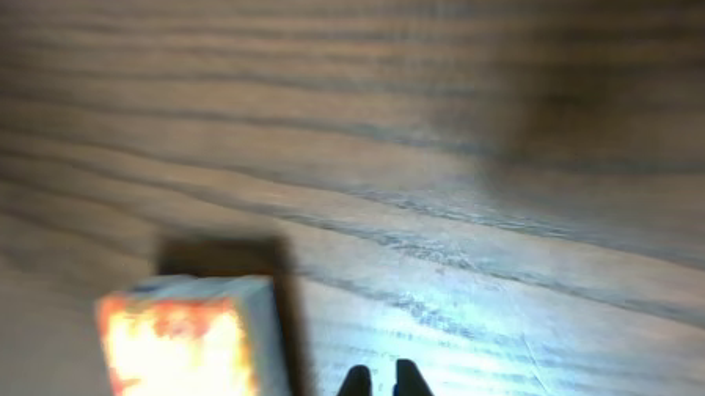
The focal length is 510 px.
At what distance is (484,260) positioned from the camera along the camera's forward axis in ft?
0.462

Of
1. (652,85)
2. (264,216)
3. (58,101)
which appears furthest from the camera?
(58,101)

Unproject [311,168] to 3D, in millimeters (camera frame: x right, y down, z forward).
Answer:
(-12, -9, 156)

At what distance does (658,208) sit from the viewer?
0.123 meters

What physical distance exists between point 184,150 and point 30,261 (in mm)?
93

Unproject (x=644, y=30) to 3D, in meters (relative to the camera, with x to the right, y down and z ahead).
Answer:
(0.069, -0.039, 0.119)

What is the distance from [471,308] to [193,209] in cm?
9.7

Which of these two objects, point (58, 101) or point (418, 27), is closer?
point (418, 27)

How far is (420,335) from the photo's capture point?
0.497 feet

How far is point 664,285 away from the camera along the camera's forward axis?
125mm

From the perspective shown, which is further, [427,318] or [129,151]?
[129,151]

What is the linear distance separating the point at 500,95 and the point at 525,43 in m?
0.014

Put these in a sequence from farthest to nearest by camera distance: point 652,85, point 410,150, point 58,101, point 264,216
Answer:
point 58,101 → point 264,216 → point 410,150 → point 652,85

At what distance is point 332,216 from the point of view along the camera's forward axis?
156mm

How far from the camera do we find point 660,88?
119 mm

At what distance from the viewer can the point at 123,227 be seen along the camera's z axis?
18.7 cm

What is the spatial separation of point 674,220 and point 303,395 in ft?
0.405

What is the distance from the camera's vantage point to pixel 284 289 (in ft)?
0.545

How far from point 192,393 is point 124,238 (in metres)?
0.067

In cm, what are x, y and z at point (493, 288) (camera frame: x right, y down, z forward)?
(4.0, 2.5, 14.1)

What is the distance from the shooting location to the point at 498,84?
132 mm

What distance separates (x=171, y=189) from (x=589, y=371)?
0.142 metres

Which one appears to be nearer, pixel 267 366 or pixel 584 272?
pixel 584 272
